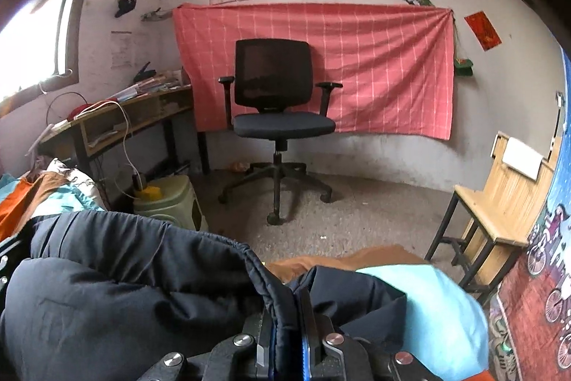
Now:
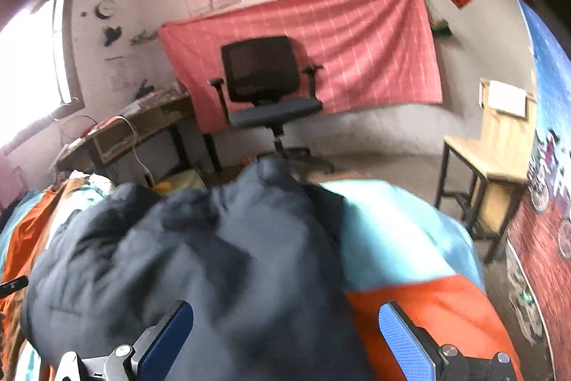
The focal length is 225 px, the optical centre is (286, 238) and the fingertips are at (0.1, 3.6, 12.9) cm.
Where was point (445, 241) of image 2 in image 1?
[478, 334]
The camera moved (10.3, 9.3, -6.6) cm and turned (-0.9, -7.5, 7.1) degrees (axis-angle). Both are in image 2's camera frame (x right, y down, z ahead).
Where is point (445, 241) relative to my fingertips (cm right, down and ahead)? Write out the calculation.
In image 1: (478, 334)
Lens distortion: too large to triangulate
Depth by eye: about 23.6 cm
Right of the camera: about 20.4 cm
Down from the camera: about 0.3 cm
Offset = (right, down, depth) - fingertips = (20.4, 0.3, 23.6) - (0.1, 3.6, 12.9) = (20.3, -3.3, 10.7) cm
If I closed now, would that point be between the fingertips? no
